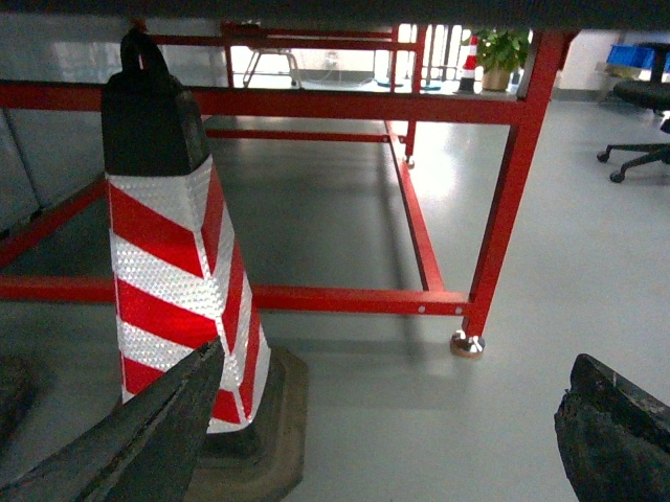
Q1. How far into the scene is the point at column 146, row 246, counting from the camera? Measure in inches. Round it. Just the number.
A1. 21

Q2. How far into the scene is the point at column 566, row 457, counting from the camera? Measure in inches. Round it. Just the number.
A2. 4

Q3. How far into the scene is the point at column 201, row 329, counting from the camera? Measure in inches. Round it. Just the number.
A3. 23

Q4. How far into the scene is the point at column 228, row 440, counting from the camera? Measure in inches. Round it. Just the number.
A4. 26

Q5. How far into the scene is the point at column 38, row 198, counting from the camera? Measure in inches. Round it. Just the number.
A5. 52

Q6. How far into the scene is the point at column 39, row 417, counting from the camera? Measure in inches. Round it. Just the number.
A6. 31

